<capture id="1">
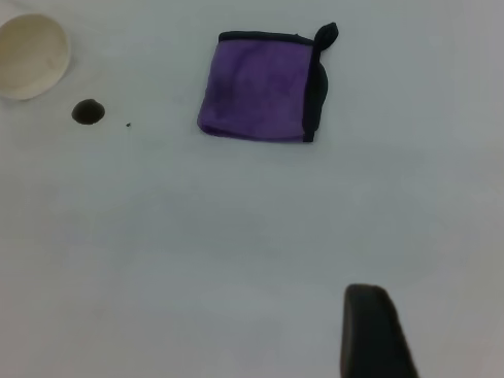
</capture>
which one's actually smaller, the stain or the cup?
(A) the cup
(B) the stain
B
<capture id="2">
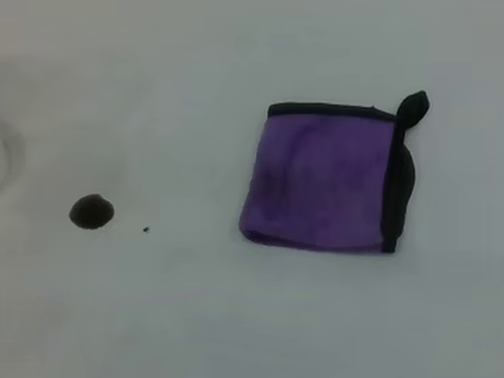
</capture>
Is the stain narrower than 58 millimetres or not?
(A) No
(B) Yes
B
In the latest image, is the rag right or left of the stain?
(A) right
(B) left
A
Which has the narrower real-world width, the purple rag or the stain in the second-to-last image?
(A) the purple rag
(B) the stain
B
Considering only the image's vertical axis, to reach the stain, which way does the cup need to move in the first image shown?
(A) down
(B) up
A
